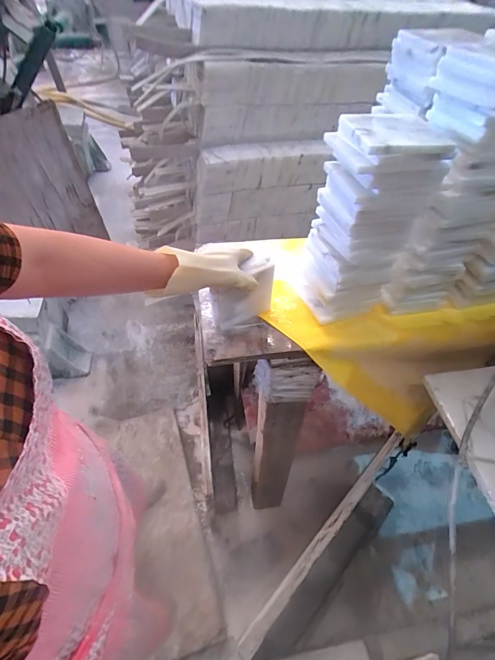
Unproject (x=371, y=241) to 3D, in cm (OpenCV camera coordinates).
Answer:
(17.4, -12.4, 50.8)

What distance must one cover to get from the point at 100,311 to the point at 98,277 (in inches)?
49.32

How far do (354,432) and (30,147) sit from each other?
146.2 centimetres

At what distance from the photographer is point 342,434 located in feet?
3.238

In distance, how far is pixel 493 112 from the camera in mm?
403

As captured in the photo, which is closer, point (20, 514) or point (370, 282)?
point (20, 514)

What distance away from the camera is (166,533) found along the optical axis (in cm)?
105.3

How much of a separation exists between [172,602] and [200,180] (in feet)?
3.932

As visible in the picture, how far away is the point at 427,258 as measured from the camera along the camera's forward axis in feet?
1.861

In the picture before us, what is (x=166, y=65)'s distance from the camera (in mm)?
1193

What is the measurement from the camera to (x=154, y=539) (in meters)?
1.030

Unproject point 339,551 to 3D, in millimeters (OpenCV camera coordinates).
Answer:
(272, 654, 1072)

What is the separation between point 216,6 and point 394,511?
1.441 m

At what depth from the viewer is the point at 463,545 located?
1.156 metres

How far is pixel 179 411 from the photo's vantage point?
1.373m

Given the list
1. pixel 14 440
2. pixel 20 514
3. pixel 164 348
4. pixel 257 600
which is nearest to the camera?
pixel 20 514

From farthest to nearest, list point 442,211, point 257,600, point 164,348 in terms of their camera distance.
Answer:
point 164,348 > point 257,600 > point 442,211

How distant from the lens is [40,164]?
1364 mm

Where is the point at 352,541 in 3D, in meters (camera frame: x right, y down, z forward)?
(0.308, 0.622, 1.066)

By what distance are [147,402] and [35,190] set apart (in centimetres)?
92.1

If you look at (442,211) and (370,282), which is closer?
(442,211)

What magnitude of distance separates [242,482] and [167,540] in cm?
29.7

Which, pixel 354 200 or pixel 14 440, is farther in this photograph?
pixel 354 200
